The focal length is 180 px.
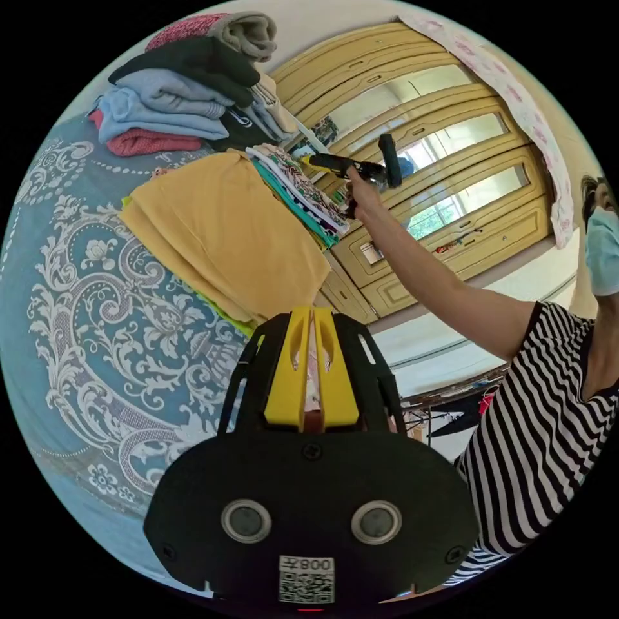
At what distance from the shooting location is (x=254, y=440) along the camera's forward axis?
0.160 ft

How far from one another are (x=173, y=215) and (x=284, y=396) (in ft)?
0.962

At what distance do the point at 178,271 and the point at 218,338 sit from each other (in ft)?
0.372

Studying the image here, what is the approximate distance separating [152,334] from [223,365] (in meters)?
0.107

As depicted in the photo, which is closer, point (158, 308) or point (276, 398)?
point (276, 398)

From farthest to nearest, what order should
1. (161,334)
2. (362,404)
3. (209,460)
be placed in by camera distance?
(161,334), (362,404), (209,460)

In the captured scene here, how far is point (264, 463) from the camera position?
43 mm

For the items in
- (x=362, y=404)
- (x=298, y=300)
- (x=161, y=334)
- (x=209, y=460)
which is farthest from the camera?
(x=298, y=300)

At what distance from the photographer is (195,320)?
0.229 m

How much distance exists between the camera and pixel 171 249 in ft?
0.657

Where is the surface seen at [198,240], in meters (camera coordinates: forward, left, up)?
(0.221, 0.167, 0.106)

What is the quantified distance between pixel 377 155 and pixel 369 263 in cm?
69.0

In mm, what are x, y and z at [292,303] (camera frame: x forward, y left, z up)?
(313, 37, 19)

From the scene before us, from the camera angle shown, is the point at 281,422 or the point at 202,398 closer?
the point at 281,422

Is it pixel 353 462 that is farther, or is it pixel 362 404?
pixel 362 404

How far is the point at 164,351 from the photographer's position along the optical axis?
0.179 metres

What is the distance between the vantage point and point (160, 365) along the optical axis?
0.169 metres

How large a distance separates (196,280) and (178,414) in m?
0.176

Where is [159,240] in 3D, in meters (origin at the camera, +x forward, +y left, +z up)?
(0.189, 0.217, 0.103)

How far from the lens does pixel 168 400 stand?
15.9 centimetres

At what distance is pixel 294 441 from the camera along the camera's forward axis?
49 mm

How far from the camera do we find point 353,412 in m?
0.063

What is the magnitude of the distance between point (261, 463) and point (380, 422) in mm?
44
